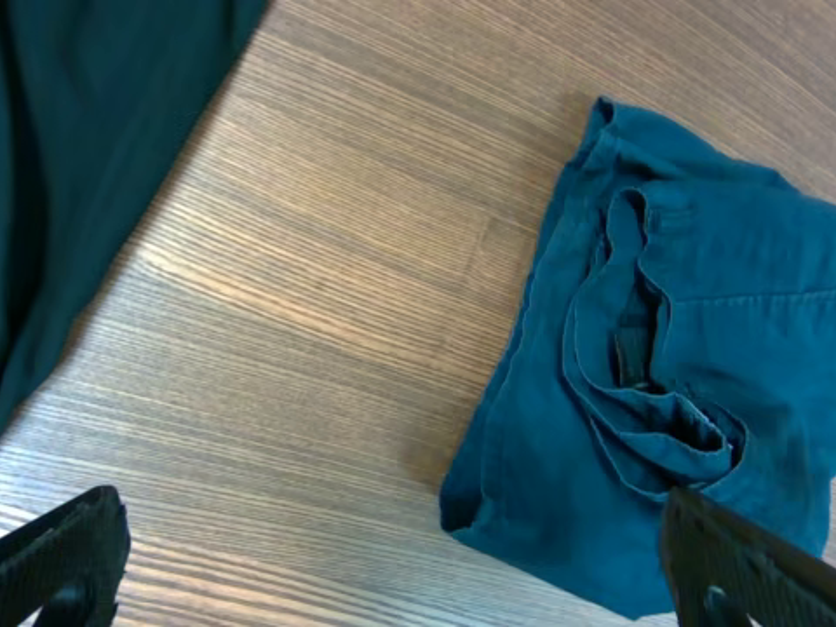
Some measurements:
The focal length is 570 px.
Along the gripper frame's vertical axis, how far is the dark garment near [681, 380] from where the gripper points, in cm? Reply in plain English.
Move 11.1 centimeters down.
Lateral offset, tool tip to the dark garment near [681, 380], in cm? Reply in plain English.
Best guess: 16.9 centimeters to the right.
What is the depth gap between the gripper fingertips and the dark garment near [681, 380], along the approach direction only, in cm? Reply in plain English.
21.5 centimeters forward.
